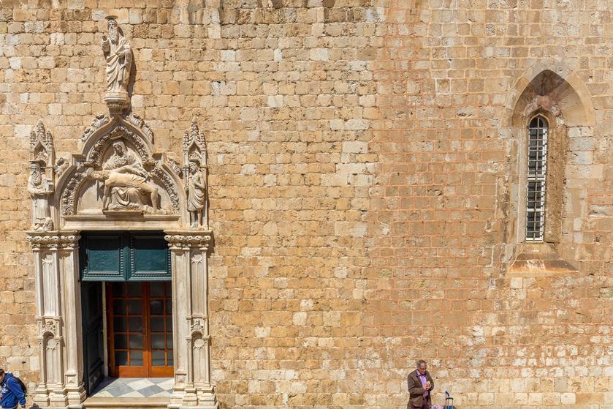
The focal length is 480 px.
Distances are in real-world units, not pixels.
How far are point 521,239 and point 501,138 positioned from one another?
5.97 ft

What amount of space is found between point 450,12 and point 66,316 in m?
8.27

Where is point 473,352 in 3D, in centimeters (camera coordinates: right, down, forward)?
(289, 256, 828)

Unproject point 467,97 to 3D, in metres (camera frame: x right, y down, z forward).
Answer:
(2.68, -1.78, 8.05)

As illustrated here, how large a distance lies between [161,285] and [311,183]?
11.6 ft

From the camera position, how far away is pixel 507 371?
8301mm

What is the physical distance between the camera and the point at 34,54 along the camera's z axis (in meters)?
8.06

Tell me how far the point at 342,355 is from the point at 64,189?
5529 mm

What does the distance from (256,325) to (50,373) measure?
3.64 m

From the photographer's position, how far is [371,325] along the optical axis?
8253 millimetres

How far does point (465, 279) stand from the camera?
8.22m

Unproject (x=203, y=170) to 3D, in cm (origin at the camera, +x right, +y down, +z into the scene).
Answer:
(-172, -56, 806)

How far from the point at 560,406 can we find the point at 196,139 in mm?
7794

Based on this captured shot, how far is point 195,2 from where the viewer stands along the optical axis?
7.99 meters

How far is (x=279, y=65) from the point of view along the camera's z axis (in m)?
8.04

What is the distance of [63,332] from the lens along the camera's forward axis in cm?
830

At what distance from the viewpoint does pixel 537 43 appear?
8.00 meters

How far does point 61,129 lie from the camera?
321 inches
